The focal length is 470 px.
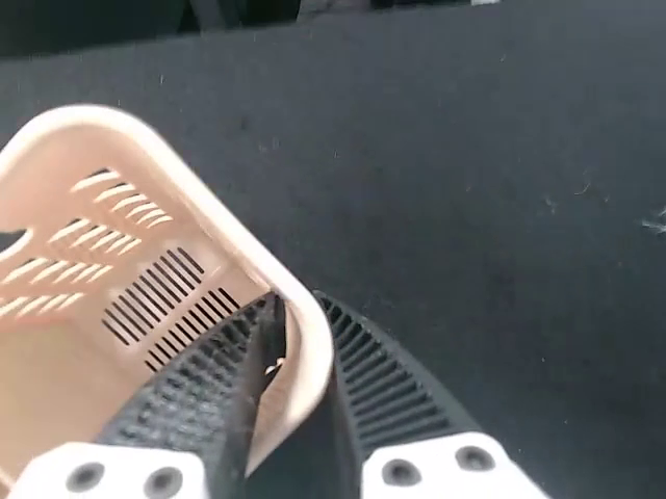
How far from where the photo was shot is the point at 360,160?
0.943 ft

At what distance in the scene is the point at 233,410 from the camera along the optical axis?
90 millimetres

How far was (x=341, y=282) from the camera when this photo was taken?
10.18 inches

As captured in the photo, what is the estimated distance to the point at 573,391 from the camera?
22.3 cm

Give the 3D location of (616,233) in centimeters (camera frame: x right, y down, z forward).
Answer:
(15.1, -0.5, 24.8)

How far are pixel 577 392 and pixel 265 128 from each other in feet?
0.746

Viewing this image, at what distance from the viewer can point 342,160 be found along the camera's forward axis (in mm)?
289

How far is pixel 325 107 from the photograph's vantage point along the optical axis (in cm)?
30.5

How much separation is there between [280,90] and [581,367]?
23.7 centimetres

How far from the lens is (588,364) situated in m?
0.226

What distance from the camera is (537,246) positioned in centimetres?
25.2

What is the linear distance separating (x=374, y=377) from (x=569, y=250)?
7.58 inches

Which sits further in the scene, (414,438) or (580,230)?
(580,230)

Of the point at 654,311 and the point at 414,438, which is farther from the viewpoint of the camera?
the point at 654,311

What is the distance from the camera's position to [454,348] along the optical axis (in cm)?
23.8

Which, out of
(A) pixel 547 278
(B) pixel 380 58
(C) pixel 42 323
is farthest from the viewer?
(B) pixel 380 58

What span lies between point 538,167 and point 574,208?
0.030 m

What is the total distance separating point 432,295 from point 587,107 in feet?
0.484

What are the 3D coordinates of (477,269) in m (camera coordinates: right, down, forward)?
(0.080, 0.014, 0.252)

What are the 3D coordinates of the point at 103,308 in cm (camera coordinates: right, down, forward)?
(-9.8, 2.9, 20.9)

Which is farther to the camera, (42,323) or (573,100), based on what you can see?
(573,100)

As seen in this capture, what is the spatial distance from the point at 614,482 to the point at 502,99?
211 millimetres

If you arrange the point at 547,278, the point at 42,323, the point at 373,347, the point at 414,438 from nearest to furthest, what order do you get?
the point at 414,438
the point at 373,347
the point at 42,323
the point at 547,278
